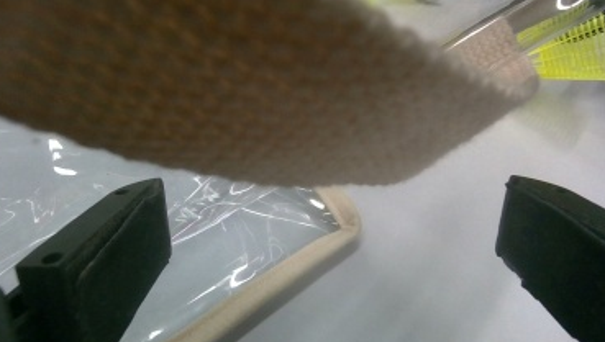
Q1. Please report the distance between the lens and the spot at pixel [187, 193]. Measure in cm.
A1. About 16.3 cm

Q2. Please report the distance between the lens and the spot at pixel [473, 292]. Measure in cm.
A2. About 16.0 cm

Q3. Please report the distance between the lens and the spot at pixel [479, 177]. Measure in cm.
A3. About 21.4 cm

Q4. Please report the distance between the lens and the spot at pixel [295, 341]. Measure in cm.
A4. About 13.1 cm

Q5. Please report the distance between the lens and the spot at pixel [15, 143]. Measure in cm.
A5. About 16.7 cm

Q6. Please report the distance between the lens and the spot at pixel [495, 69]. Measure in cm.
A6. About 10.1 cm

